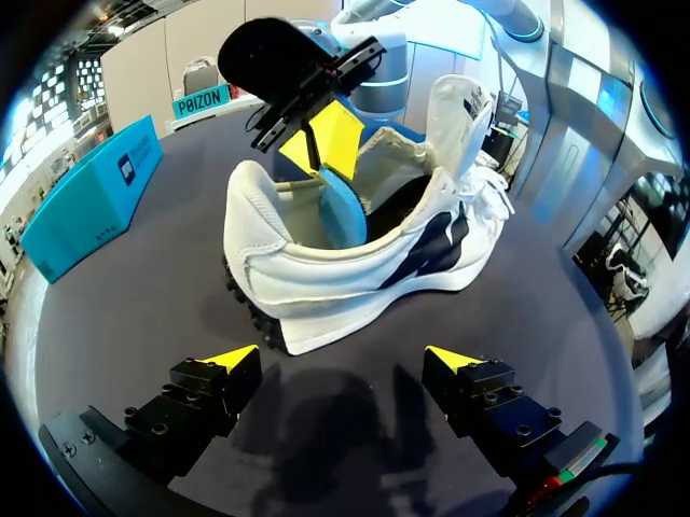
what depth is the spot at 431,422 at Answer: 125 millimetres
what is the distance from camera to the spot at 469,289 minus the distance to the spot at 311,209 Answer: 53 millimetres
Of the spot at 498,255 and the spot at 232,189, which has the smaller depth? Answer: the spot at 232,189
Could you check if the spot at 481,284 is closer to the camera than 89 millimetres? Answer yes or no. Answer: no
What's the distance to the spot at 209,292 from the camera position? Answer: 186 millimetres
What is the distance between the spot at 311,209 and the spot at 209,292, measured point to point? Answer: 128 millimetres
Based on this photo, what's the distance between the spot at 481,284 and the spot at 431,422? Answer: 143 millimetres
